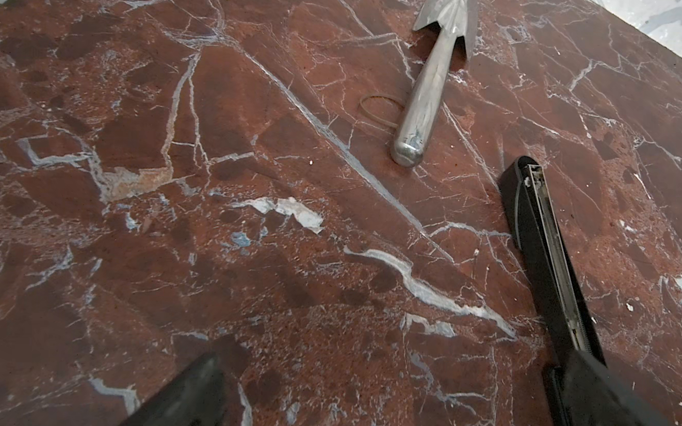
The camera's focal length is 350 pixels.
Question: How far off is the surface at (606, 189) from whoever took this picture? I need it in inches.
Answer: 11.6 inches

Question: I want to know how far the surface at (114, 196) is from the camera. I need it in inches.
Answer: 8.4 inches

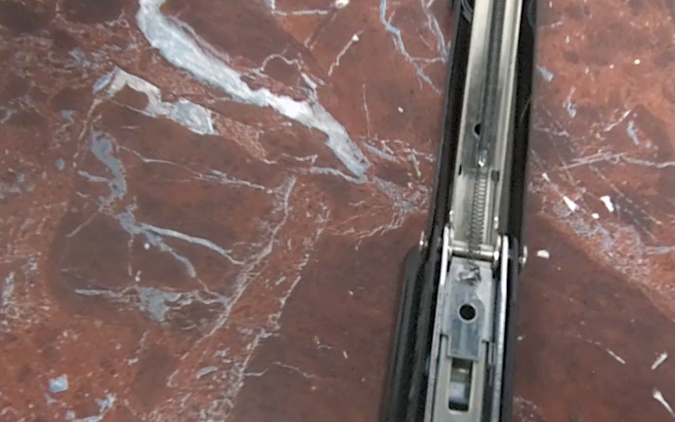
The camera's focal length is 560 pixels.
Question: How far off is the surface at (135, 77) from whoever took this picture? I need it in inches.
Answer: 7.3 inches

Question: I want to know how far the surface at (581, 392) is from the camera. I need it in inches.
Answer: 5.5 inches

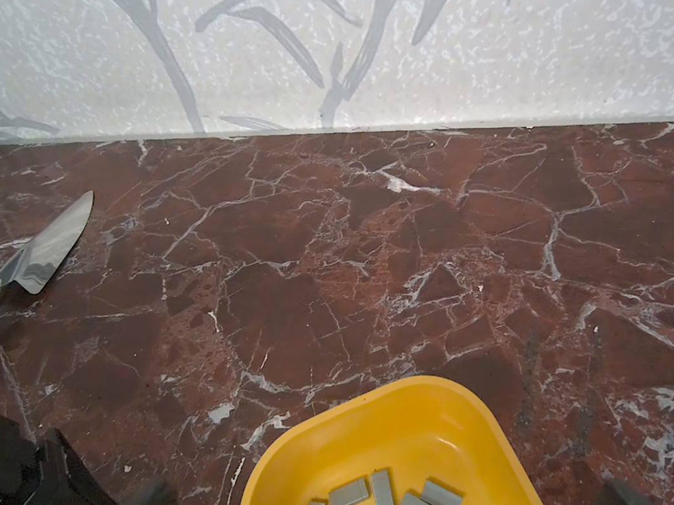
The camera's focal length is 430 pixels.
Question: How far off is the surface at (597, 306) from whoever took this picture? I need it in inches.
Answer: 14.3 inches

Question: I want to know how far the surface at (118, 417) is from the camera. I need it in inches.
Answer: 15.7 inches

